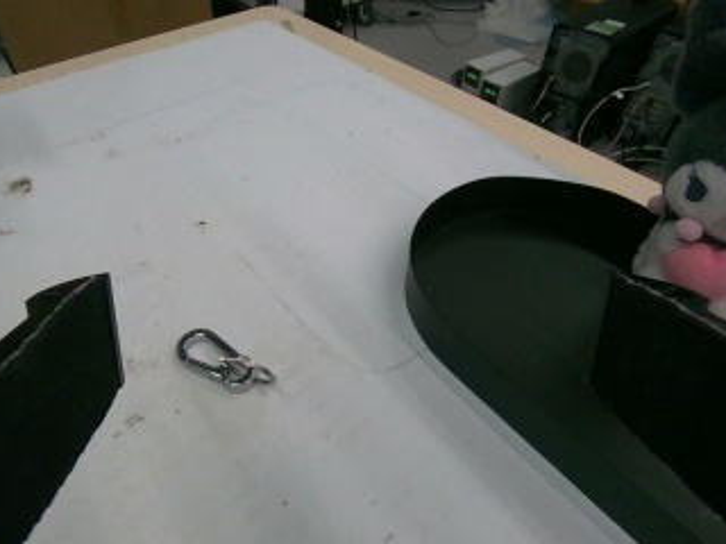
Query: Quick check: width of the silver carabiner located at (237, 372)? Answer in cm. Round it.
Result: 2
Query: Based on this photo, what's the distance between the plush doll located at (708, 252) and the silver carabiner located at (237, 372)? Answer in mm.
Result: 215
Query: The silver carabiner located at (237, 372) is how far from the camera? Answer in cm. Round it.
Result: 25
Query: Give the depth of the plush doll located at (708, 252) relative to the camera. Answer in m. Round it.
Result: 0.20
